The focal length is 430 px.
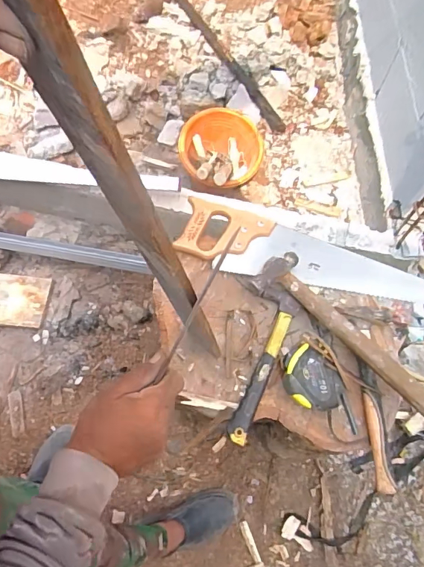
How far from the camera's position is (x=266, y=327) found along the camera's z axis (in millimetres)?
729

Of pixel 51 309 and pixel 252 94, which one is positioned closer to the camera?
pixel 51 309

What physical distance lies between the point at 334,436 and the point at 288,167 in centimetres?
103.3

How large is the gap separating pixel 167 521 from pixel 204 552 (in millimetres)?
136

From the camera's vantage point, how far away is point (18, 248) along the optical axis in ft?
4.101

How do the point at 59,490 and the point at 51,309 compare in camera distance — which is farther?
the point at 51,309

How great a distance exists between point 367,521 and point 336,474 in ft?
0.423

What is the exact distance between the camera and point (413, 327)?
1.346m

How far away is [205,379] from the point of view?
0.694 m

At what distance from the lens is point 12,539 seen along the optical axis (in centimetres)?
36.4

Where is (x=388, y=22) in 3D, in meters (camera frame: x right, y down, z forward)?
(0.572, -0.845, 1.405)

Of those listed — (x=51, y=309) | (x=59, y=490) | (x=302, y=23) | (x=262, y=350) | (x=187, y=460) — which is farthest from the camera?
(x=302, y=23)

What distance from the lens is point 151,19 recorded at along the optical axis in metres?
1.623

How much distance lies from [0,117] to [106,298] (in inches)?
29.61

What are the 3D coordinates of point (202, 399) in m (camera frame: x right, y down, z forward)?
(-0.016, 0.186, 0.679)

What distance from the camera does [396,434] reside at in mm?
1181

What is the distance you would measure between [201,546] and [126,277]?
2.567ft

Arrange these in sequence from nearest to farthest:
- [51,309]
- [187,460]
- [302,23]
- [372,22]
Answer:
[187,460] < [51,309] < [372,22] < [302,23]

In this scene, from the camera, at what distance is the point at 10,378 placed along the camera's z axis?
1239mm

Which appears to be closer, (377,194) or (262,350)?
(262,350)

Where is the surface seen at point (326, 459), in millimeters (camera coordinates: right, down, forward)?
(314, 482, 1167)

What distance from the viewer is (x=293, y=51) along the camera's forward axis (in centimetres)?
161.3
